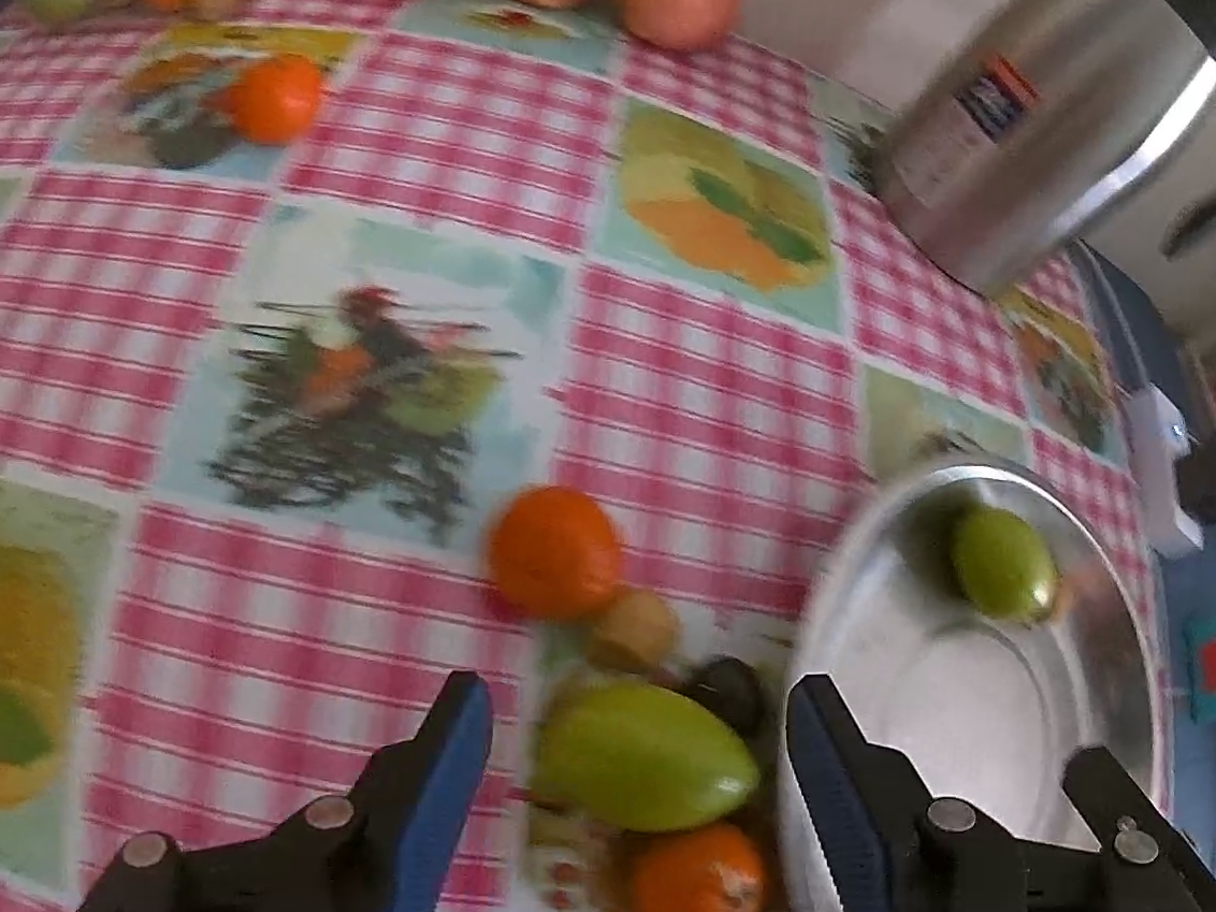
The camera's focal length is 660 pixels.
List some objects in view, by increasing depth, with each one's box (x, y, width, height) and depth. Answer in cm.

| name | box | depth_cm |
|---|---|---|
| green mango | [533, 679, 226, 154] | 15.1 |
| orange fruit | [487, 486, 135, 134] | 16.3 |
| small brown fruit | [585, 589, 95, 87] | 17.4 |
| orange fruit | [225, 54, 98, 92] | 17.9 |
| dark purple fruit | [679, 656, 86, 81] | 17.9 |
| green lime | [951, 506, 107, 115] | 22.5 |
| white power adapter | [1123, 385, 80, 174] | 33.8 |

